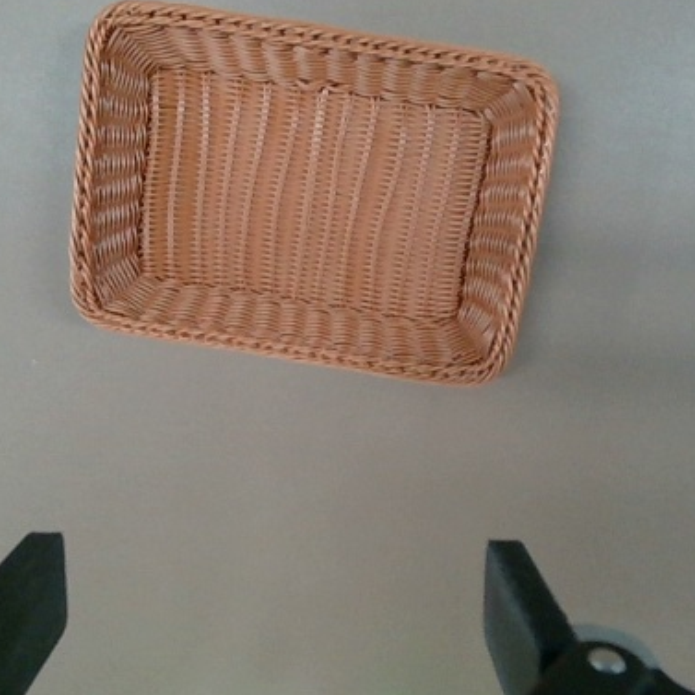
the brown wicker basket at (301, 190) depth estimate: 22.9 in
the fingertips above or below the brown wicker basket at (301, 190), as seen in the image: below
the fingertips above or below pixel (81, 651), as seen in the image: above
